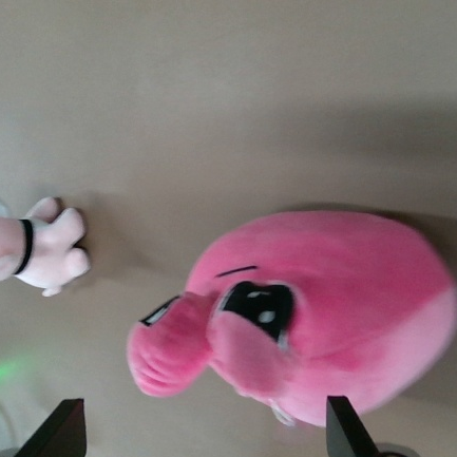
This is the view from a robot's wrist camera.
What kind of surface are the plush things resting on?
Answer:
A plain, smooth beige-grey surface
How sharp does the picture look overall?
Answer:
Slightly soft and blurry
For the TCP to reach the pink toy at 324,311, what translation is needed in the TCP frame?
Answer:
5.7 cm right, 2.6 cm up, 4.3 cm forward
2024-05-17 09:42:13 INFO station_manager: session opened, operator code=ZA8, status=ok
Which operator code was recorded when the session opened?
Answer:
The log recorded operator code ZA8.
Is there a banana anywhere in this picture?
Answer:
No
